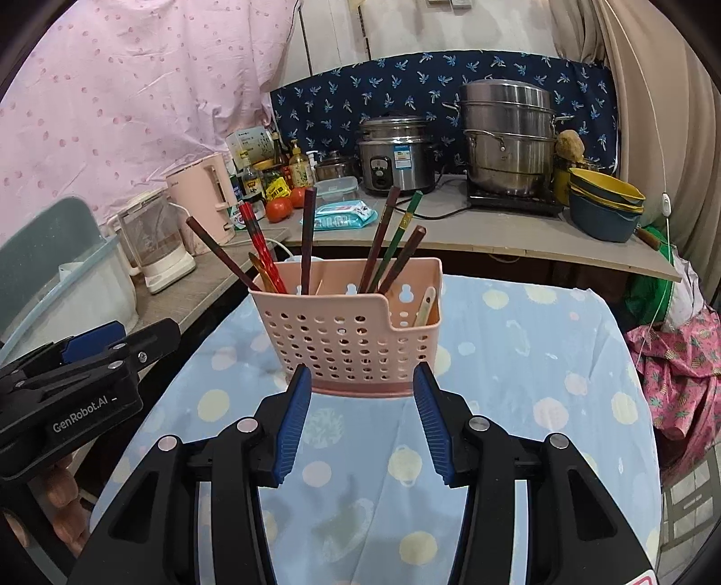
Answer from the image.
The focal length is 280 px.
Input: Give me the depth of the point at (x=319, y=175). A rough figure will do. Reply in plain English.
Output: Looks like 1.03 m.
Input: Give me the depth of the point at (x=462, y=245). A rough figure will do. Reply in plain English.
Output: Looks like 0.55 m.
Input: Give me the depth of the point at (x=559, y=128). A rough figure will do. Reply in plain English.
Output: Looks like 0.67 m.
Input: Give me the depth of the point at (x=232, y=415). A rough figure will do. Reply in plain English.
Output: Looks like 0.31 m.
Input: Give me the depth of the point at (x=449, y=380). A rough figure will do. Reply in plain English.
Output: Looks like 0.32 m.
